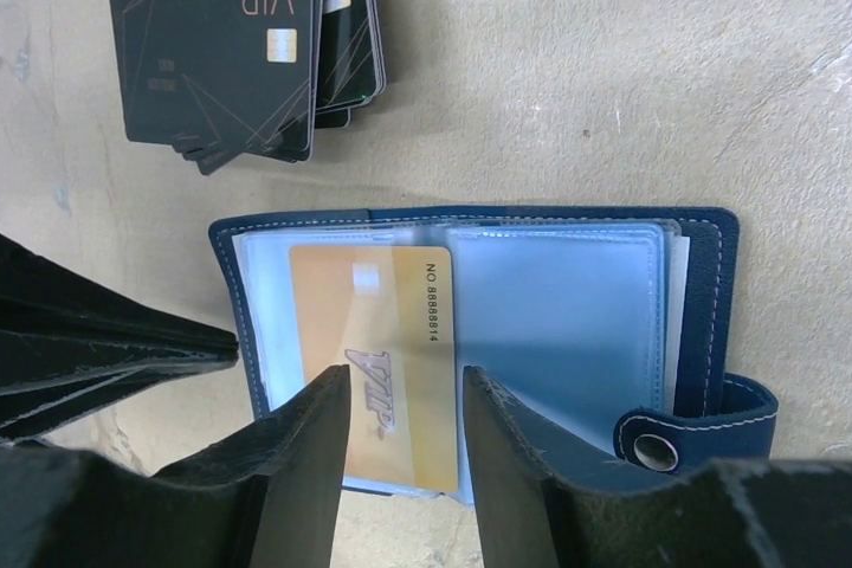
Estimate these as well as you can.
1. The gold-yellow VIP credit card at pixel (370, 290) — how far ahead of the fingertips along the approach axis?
2.8 cm
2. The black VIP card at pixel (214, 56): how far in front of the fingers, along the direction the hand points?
7.6 cm
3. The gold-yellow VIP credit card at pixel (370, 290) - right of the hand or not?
No
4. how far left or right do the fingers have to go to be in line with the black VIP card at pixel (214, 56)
5.8 cm to the left
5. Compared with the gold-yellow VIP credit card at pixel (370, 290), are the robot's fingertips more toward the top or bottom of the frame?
Bottom
